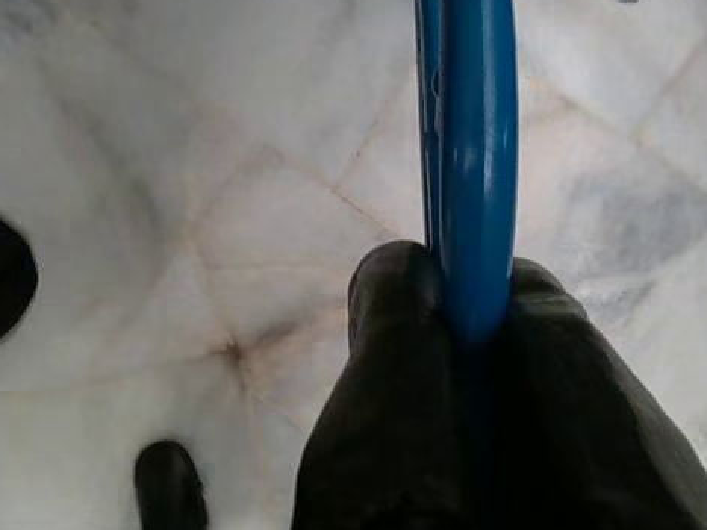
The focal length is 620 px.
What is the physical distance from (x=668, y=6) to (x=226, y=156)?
0.54 meters

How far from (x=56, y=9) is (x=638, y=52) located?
2.323ft

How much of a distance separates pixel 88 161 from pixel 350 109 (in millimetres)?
303

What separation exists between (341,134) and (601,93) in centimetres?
29.8

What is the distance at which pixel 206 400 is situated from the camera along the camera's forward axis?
64.9cm

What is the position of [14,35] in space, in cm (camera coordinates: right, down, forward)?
(-42.2, -28.6, 76.3)

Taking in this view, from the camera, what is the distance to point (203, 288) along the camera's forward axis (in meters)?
0.66

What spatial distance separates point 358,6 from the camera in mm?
704

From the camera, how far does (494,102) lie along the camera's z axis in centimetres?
7.1

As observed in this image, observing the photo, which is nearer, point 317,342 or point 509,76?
point 509,76

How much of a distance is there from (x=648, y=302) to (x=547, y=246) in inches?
4.96

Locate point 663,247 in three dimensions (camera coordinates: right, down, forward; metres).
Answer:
(0.342, -0.019, 0.663)

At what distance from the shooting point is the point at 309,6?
0.71 meters

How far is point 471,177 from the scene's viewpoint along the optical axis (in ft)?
0.23

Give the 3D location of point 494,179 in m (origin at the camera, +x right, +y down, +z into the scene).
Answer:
(0.017, -0.010, 0.071)

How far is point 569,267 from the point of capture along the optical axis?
657mm

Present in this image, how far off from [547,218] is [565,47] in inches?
7.93

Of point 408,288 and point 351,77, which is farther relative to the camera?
point 351,77

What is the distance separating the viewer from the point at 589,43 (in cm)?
69.1

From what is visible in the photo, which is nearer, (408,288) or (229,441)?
(408,288)

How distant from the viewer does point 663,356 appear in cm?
64.9
